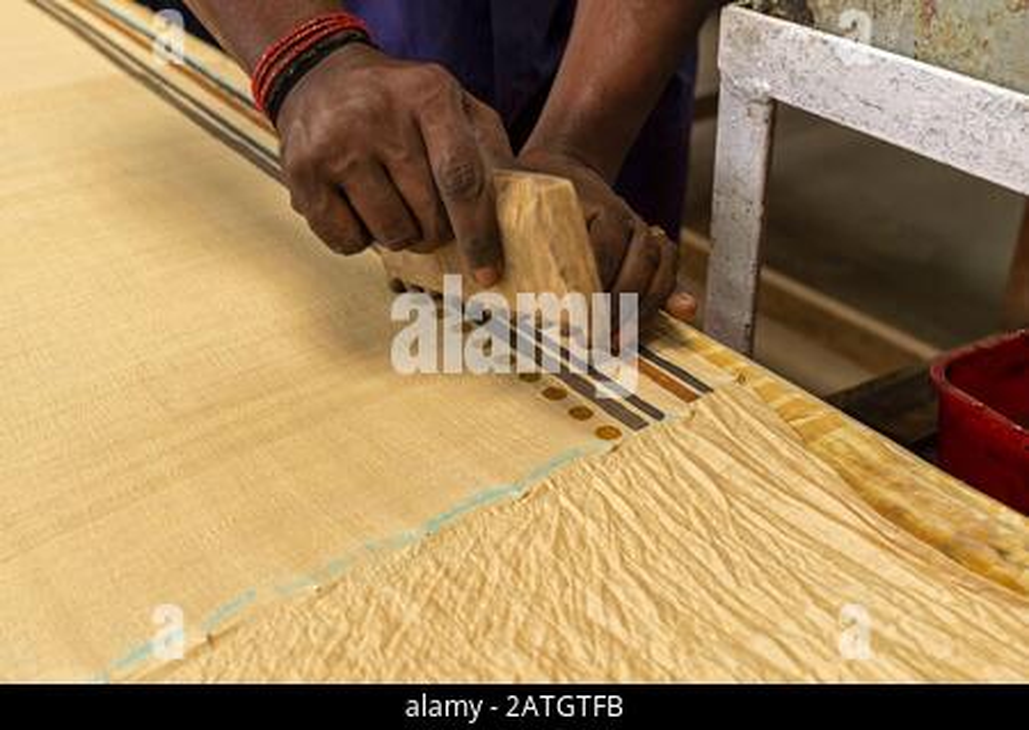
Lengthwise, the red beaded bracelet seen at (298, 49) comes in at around 2.6 inches.
